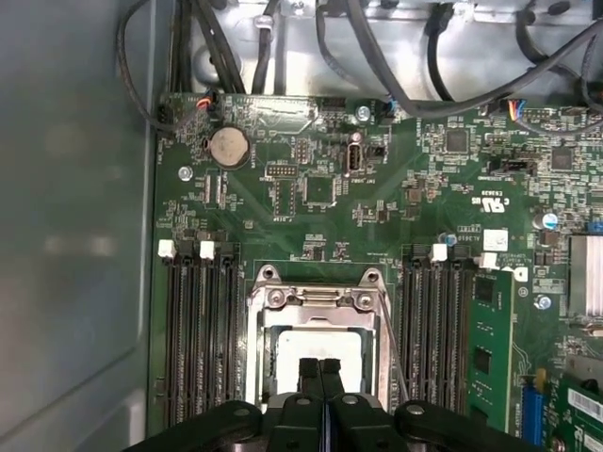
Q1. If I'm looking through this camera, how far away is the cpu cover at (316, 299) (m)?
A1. 0.194 m.

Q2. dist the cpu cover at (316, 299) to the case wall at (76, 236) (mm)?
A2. 113 mm.

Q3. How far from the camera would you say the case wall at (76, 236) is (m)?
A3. 0.136 m.

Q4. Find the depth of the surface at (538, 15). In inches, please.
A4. 8.6 in.

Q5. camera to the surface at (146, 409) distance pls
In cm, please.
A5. 19.9 cm.

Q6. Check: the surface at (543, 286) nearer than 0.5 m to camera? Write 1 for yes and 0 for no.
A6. 1

